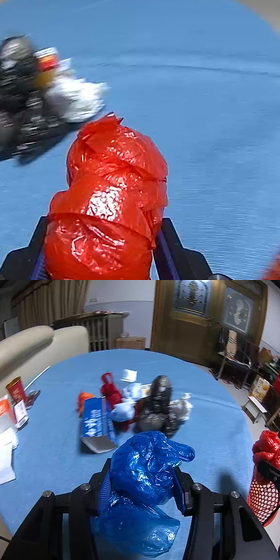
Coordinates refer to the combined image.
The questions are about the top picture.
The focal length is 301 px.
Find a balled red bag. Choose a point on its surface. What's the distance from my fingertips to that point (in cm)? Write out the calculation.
Where the fingertips would meet: at (103, 227), depth ≈ 12.9 cm
Balled red bag: at (112, 221), depth ≈ 9.4 cm
Forward = object depth − fingertip depth = 9.4 − 12.9 = -3.5 cm
Right of the fingertips ≈ 0.2 cm
Down from the fingertips ≈ -1.2 cm
Total distance = √(forward² + right² + down²) = √((-3.5)² + 0.2² + (-1.2)²) = 3.7 cm
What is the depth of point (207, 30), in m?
0.387
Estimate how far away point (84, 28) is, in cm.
46.7
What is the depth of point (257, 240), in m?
0.178
